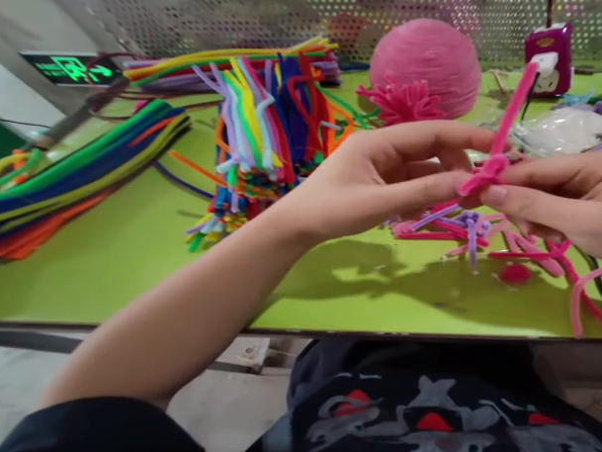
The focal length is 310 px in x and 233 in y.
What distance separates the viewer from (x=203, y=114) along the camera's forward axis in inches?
23.02

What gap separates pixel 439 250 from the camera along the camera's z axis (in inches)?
10.73

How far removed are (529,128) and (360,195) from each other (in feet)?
1.14

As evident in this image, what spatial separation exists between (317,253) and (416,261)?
3.86 inches

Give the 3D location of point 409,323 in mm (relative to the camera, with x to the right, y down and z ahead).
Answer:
(81, 102, 226)

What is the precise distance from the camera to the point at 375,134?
7.16 inches

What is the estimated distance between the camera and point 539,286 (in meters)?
0.21

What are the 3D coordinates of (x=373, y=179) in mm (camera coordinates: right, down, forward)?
(41, -36, 185)

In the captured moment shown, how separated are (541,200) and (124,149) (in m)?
0.47

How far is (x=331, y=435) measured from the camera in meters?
0.19

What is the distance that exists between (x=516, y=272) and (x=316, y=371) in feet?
1.00

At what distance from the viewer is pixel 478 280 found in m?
0.23

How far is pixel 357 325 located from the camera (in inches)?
9.44

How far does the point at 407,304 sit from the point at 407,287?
2.0 centimetres

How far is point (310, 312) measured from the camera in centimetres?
26.4

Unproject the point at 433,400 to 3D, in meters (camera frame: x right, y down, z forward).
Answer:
(0.109, 0.207, 0.231)

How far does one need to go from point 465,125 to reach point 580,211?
86mm

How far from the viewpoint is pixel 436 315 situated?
0.22 meters
